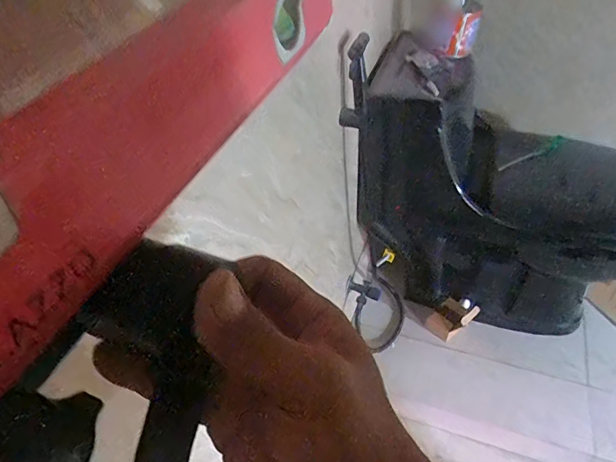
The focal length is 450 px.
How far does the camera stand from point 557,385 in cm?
110.9

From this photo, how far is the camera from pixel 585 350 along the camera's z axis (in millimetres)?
1161

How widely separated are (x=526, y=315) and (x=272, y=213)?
94.2 centimetres

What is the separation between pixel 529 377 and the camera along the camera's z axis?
1.125 metres

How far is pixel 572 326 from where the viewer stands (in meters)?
1.198

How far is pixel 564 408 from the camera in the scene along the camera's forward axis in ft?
3.526

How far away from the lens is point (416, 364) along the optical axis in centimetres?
113.7

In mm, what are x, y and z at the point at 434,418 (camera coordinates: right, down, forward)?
(309, 460, 1103)

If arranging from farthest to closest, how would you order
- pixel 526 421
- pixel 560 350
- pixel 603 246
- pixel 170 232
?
pixel 560 350, pixel 526 421, pixel 603 246, pixel 170 232

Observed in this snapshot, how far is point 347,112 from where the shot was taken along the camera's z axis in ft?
2.519

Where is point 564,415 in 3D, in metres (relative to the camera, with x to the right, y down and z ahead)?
(0.605, 0.436, 1.062)

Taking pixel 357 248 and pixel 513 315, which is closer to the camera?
pixel 357 248

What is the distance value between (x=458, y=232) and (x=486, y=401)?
16.38 inches

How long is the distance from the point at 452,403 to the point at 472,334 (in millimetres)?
198

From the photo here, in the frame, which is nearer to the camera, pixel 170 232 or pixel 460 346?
pixel 170 232

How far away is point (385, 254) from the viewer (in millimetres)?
1165

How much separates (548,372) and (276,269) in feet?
3.739

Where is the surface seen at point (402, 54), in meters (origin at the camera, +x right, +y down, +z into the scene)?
(0.196, -0.366, 0.934)

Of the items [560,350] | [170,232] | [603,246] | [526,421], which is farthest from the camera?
[560,350]

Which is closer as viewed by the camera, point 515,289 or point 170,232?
point 170,232

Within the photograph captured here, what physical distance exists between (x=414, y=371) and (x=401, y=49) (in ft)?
2.491

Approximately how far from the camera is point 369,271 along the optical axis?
3.924ft

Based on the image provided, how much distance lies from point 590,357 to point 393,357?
504 millimetres
